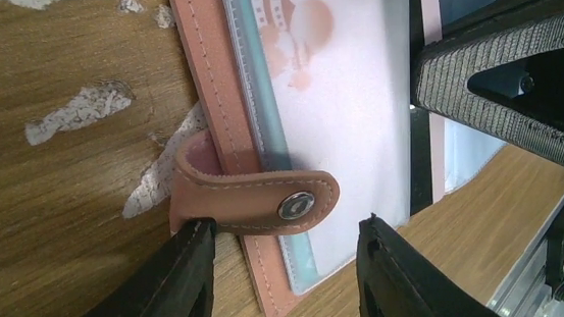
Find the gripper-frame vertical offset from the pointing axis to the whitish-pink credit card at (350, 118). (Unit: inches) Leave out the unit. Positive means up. 0.8
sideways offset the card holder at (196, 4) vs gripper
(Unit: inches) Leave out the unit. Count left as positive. 0.7
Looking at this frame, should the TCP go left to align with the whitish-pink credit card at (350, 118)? No
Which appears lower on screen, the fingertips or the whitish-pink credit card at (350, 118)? The fingertips
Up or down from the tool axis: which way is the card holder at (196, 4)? up
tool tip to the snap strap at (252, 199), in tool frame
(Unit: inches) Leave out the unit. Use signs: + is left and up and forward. 0.3, 0.5, 0.1
